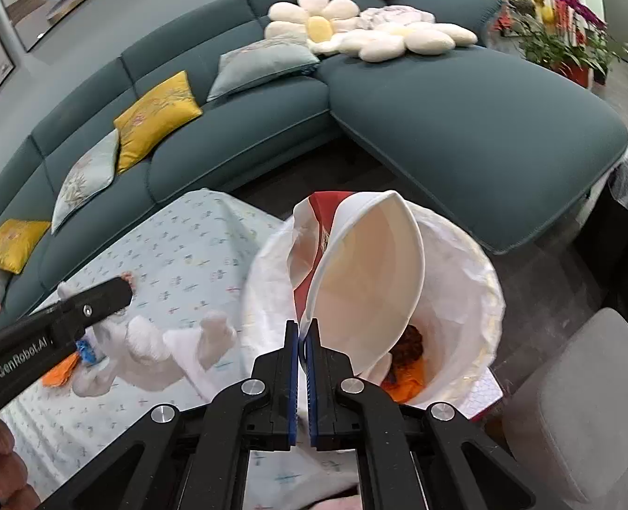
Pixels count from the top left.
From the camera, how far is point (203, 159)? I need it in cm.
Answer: About 86.7 centimeters.
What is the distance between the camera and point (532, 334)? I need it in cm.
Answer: About 55.8 centimeters.
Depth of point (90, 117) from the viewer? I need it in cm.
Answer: About 106.8 centimeters.
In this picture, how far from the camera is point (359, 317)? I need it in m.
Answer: About 0.155 meters.
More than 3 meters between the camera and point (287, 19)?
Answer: No.
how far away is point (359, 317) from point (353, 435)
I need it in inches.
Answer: About 3.6 inches.
